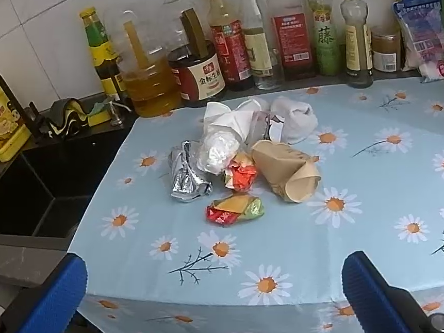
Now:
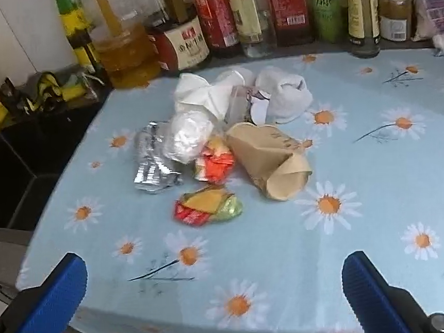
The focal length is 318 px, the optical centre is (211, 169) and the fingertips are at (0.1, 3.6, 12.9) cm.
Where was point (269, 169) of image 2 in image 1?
[286, 177]
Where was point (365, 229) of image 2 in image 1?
[365, 221]
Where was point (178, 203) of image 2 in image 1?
[209, 207]
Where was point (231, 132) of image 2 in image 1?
[255, 147]
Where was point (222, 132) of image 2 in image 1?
[246, 149]
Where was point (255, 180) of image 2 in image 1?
[274, 187]
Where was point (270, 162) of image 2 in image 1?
[287, 170]
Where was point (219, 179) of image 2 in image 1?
[244, 187]
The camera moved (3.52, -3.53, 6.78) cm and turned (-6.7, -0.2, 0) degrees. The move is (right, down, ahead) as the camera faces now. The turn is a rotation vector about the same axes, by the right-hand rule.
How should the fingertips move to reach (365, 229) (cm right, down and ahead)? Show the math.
Same point in image 1: (365, 221)
Lens distortion: large, but it has little effect on this depth
Corrected for the turn = (365, 221) rotated by (6.7, 0.2, 0) degrees = (364, 183)
Disparity in y = 183 - 229 = -46 px
Pixels from centre = 183 - 169 = 14 px
Depth = (focal length × move down - pixels from centre × move ahead) / disparity = (318 × (-3.53) - 14 × 6.78) / (-46) = (-1122.54 - 94.92) / (-46) = -1217.46 / (-46) = 26.5 cm
Right of the camera ≈ 14.2 cm
Down from the camera ≈ 5.4 cm
Offset = (right, down, depth) - fingertips = (14.2, 5.4, 26.5) - (0.1, 3.6, 12.9) = (14.1, 1.8, 13.6) cm
Would closing now pinch that exact spot? no
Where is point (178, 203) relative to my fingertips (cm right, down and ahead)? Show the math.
Same point in image 1: (209, 207)
Lens distortion: small
Corrected for the turn = (209, 207) rotated by (6.7, 0.2, 0) degrees = (210, 170)
Disparity in y = 170 - 203 = -33 px
Pixels from centre = 170 - 169 = 1 px
Depth = (focal length × move down - pixels from centre × move ahead) / disparity = (318 × (-3.53) - 1 × 6.78) / (-33) = (-1122.54 - 6.78) / (-33) = -1129.32 / (-33) = 34.2 cm
Right of the camera = (x - centre x) × depth / focal length = (178 - 211) × 34.2 / 318 = -3.5 cm
Down from the camera = (y - centre y) × depth / focal length = (203 - 169) × 34.2 / 318 = 3.7 cm
Offset = (right, down, depth) - fingertips = (-3.5, 3.7, 34.2) - (0.1, 3.6, 12.9) = (-3.6, 0.1, 21.3) cm
Would closing now pinch that exact spot? no
